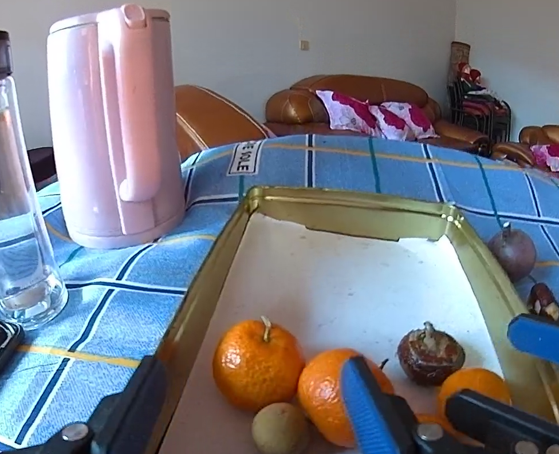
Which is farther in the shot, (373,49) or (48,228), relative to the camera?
(373,49)

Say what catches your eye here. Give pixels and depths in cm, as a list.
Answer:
- small brown kiwi-like fruit [280,430]: 12.5 cm
- gold tray [205,278]: 20.4 cm

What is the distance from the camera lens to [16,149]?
18.8 centimetres

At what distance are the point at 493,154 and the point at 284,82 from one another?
6.930 ft

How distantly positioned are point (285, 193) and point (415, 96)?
3.446 metres

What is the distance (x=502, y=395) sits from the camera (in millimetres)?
134

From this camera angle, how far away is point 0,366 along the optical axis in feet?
0.542

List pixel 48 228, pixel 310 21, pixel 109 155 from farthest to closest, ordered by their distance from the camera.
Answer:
pixel 310 21 → pixel 48 228 → pixel 109 155

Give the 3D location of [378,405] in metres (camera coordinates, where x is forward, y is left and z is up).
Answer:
(0.086, -0.029, -0.049)

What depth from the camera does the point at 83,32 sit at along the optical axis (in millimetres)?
226

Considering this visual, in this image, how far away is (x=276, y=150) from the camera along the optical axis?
0.419 metres

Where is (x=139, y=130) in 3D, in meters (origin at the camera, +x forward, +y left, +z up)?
(0.235, 0.100, 0.073)

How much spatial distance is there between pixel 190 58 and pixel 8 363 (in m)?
2.476

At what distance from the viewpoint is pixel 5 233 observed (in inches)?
7.27

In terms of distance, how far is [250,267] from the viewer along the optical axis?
0.270 meters

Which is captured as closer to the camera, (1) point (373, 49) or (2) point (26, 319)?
(2) point (26, 319)

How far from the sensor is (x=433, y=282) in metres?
0.268

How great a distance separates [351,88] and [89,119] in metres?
2.862
